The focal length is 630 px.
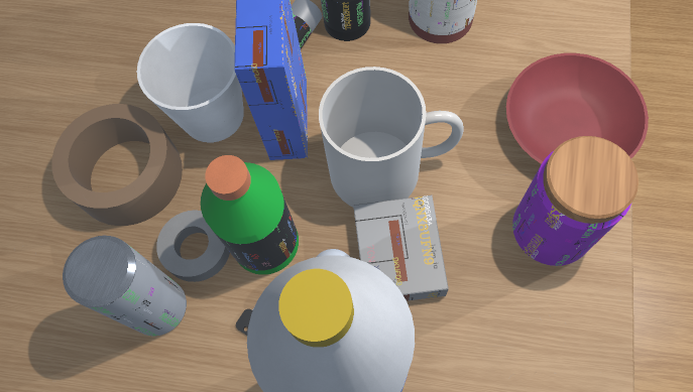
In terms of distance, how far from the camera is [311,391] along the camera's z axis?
295mm

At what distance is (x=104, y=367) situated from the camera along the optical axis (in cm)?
56.0

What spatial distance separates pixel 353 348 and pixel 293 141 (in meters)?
0.337

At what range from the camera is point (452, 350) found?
0.549 metres

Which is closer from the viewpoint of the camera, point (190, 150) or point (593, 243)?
point (593, 243)

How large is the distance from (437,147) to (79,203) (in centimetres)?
32.8

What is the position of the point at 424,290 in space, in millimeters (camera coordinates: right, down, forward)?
(67, 82, 542)

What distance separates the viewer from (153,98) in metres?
0.556

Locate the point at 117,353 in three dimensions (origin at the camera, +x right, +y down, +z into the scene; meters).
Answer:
(-0.204, 0.140, 0.564)

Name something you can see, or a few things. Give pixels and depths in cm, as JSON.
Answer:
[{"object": "bottle", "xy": [332, 344], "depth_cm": 26.5}, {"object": "cup", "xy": [193, 80], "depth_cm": 64.0}, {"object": "box", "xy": [403, 245], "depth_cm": 55.8}]

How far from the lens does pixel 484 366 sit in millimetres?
542

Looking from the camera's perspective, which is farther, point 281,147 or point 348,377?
point 281,147

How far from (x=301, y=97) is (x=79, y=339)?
0.298m

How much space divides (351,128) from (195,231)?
0.584 ft

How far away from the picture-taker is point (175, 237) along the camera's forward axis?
582mm

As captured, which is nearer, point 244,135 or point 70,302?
point 70,302

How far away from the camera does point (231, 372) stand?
0.553 m

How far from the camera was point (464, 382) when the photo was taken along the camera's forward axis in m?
0.538
